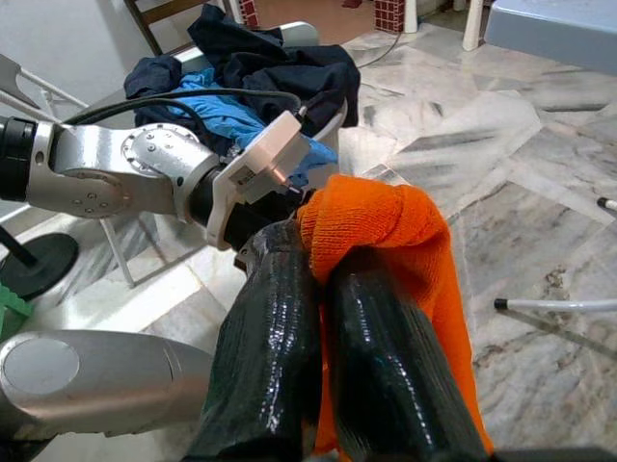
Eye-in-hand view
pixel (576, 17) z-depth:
42.1 centimetres.
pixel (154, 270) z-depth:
128.7 centimetres.
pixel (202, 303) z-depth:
115.5 centimetres.
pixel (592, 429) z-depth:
78.5 centimetres.
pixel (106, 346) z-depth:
33.7 centimetres.
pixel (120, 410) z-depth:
33.9 centimetres.
